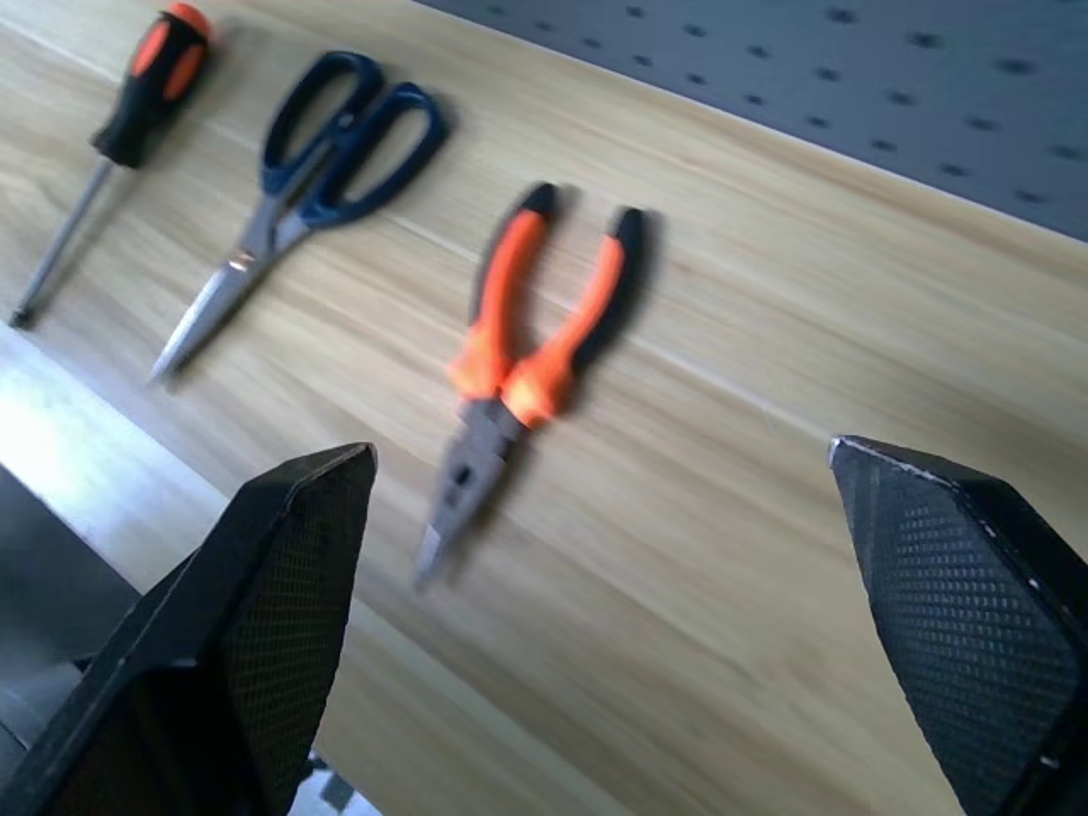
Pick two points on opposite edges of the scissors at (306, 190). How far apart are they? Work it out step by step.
Physical span ≈ 16.7 cm
Opposite edges: (151, 377), (391, 88)
Apparent span = √((391 − 151)² + (377 − 88)²) = 376 px
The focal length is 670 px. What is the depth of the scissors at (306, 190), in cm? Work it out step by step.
Depth = focal length × physical span / apparent span = 670 × 16.7 / 376 = 29.8 cm
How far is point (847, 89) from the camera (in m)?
0.23
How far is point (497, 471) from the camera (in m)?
0.24
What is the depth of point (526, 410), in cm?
23.9
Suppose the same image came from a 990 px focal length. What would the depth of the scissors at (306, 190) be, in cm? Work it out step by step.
Depth = focal length × physical span / apparent span = 990 × 16.7 / 376 = 44.0 cm
